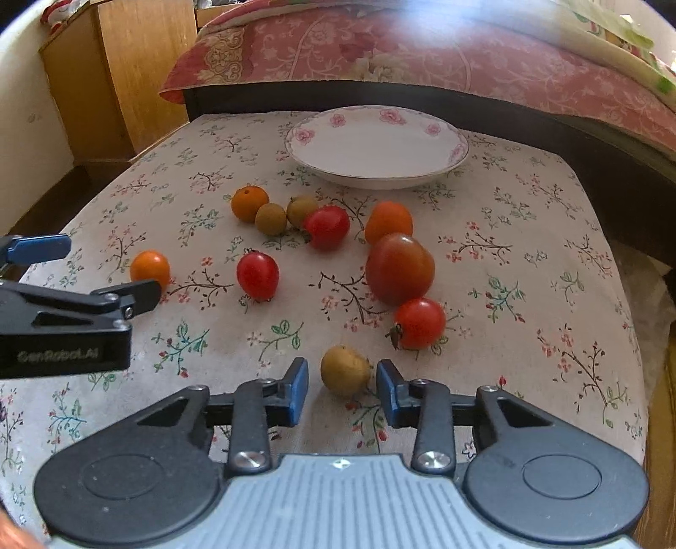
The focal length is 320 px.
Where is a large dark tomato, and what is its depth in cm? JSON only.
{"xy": [400, 267], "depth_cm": 17.4}
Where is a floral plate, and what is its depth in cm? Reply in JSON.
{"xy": [379, 147], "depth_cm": 31.6}
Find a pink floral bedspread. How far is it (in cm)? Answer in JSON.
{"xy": [346, 42], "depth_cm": 32.8}
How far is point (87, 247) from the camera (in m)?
0.246
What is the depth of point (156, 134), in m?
0.721
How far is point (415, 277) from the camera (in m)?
0.174
